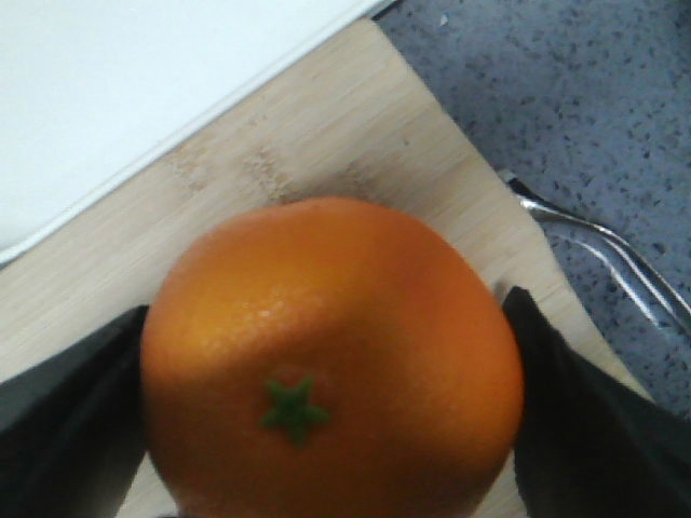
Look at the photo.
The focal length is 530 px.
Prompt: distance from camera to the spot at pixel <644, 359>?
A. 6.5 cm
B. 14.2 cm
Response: B

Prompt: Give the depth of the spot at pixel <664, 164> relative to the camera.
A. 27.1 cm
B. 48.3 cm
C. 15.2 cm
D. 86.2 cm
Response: C

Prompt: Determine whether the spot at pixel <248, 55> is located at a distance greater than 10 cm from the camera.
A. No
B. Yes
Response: B

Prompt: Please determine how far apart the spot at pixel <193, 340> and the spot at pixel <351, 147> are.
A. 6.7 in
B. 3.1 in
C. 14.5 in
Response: B

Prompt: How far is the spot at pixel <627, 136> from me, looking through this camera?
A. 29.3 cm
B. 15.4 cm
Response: B

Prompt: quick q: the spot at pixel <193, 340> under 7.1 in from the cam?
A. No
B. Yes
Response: B

